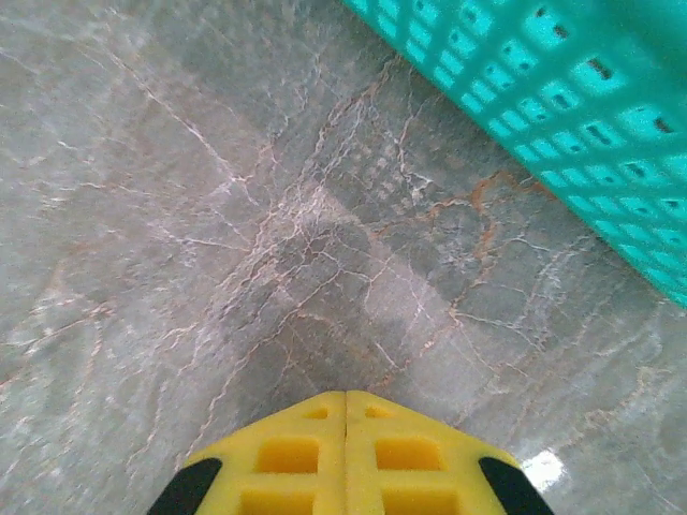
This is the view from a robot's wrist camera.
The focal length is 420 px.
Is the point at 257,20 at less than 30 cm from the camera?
yes
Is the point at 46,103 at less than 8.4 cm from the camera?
no
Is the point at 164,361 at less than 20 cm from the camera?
yes
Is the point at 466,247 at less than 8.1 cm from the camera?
no
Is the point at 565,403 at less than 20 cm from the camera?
yes
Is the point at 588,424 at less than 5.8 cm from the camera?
no
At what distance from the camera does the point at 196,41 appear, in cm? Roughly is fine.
13 cm
